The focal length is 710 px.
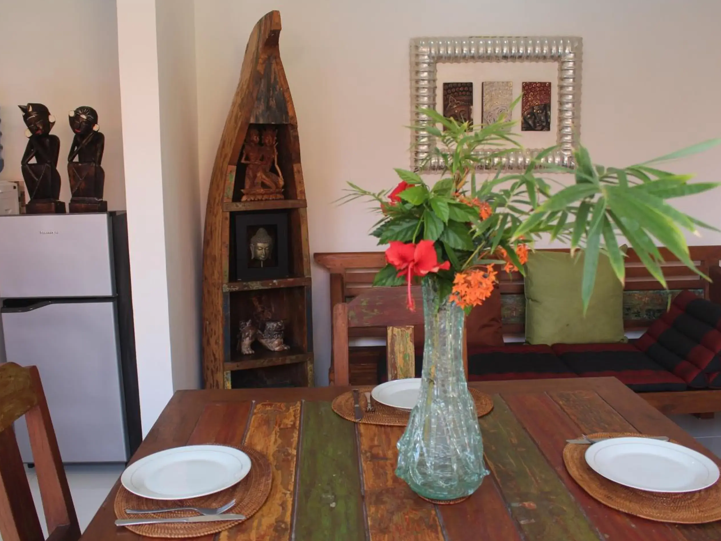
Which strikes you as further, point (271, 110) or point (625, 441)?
point (271, 110)

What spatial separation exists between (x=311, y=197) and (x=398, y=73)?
2.43ft

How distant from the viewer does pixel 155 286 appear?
2733mm

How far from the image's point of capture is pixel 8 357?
292cm

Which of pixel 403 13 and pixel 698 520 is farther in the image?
pixel 403 13

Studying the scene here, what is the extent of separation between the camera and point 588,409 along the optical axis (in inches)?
69.5

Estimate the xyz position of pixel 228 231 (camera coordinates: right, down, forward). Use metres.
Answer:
(-0.58, -0.17, 3.13)

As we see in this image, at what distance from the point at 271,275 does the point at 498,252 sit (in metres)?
2.11

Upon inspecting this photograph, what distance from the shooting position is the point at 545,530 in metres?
1.20

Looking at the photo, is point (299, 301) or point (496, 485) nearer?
point (496, 485)

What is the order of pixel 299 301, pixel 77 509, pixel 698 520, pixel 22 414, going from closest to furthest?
pixel 698 520 → pixel 22 414 → pixel 77 509 → pixel 299 301

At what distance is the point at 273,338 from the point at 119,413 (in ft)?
2.50

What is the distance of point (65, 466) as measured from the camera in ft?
10.6

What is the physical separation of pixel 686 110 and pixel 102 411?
3.14 metres

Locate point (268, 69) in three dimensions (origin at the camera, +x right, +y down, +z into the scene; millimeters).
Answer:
(-391, -854, 3009)

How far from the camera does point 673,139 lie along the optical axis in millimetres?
3629

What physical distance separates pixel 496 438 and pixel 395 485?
1.07ft

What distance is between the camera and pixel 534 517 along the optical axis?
125cm

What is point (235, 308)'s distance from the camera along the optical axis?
3.47m

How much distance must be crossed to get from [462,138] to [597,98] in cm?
263

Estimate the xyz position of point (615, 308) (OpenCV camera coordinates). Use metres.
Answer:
(1.23, 0.18, 3.45)

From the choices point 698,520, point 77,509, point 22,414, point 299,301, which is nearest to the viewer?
point 698,520

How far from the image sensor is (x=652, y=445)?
1.48 metres
